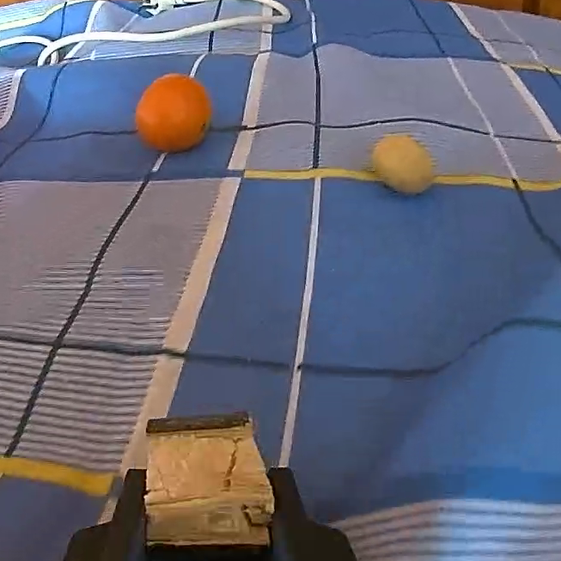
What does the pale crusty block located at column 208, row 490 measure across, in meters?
~0.025 meters
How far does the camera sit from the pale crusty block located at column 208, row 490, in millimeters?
~104 millimeters
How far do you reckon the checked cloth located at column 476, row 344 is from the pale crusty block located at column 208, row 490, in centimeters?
~9.2 centimeters
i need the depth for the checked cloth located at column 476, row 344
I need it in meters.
~0.140 meters
